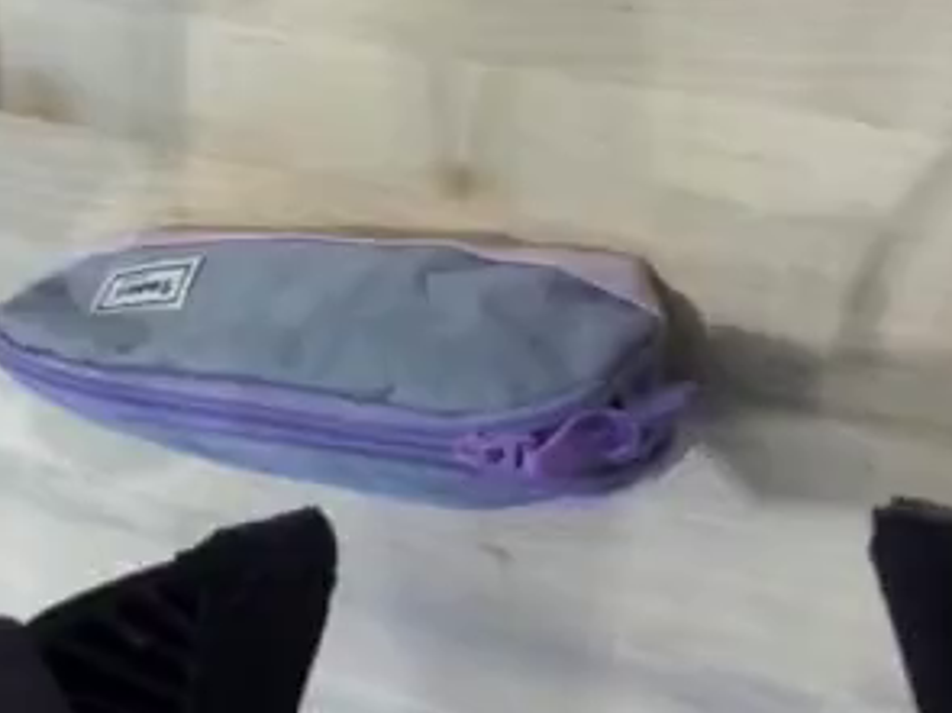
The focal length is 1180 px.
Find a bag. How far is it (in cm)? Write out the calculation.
Position in the image: (340, 359)
Opposite edges: (336, 484), (344, 232)
Apparent size = √((344 − 336)² + (484 − 232)²) = 252 px
True size ≈ 7.6 cm
Depth = focal length × true size ÷ apparent size = 1180 × 7.6 ÷ 252 = 35.6 cm
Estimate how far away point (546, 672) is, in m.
0.429
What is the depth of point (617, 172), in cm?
37.9
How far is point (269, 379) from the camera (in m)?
0.335
